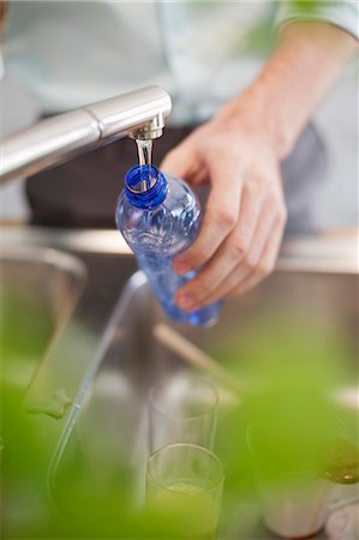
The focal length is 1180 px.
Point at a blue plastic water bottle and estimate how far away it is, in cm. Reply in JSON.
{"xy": [162, 234], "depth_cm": 104.0}
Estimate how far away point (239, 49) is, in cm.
136.6
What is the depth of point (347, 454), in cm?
100.7
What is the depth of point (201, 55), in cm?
135.2
